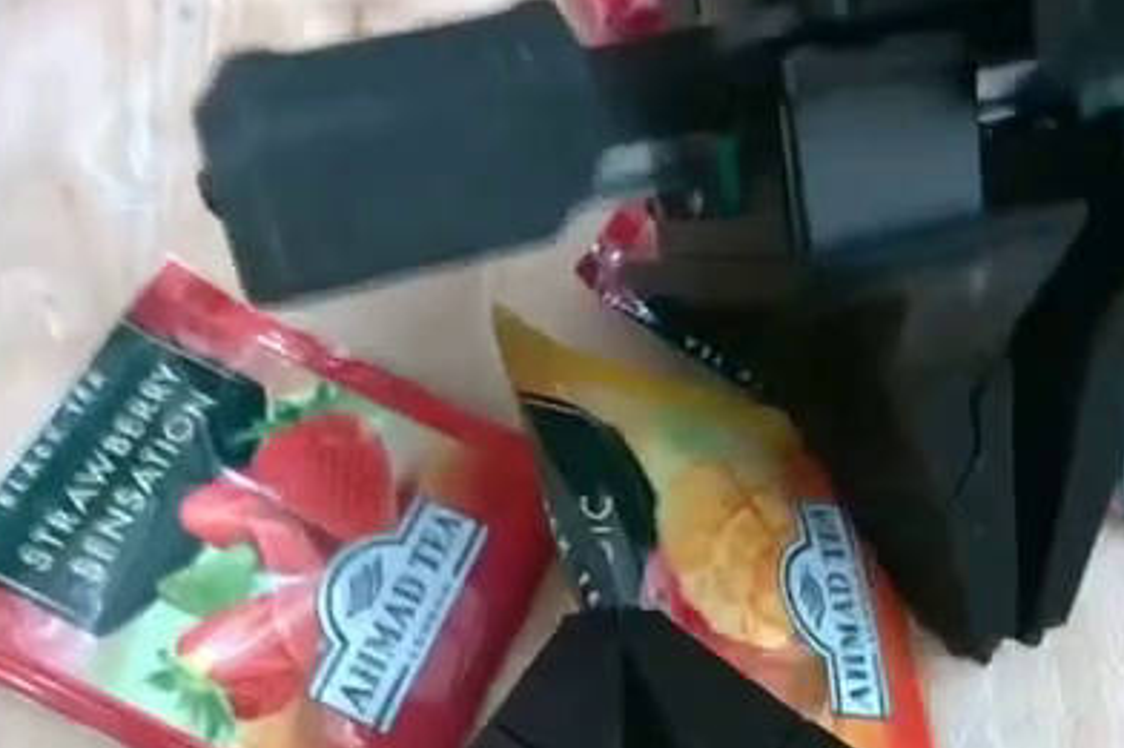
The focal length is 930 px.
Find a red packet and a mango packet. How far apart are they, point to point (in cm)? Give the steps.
Red packet: at (245, 563), depth ≈ 13.0 cm
Mango packet: at (703, 534), depth ≈ 13.1 cm
Offset in the image plane ≈ 6.5 cm
Depth offset = 13.1 - 13.0 = 0.1 cm
Total distance = √(offset in the image plane² + depth offset²) = √(6.5² + 0.1²) = 6.5 cm
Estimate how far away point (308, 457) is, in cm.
13.7
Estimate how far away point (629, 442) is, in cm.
13.4
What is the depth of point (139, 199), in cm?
15.4
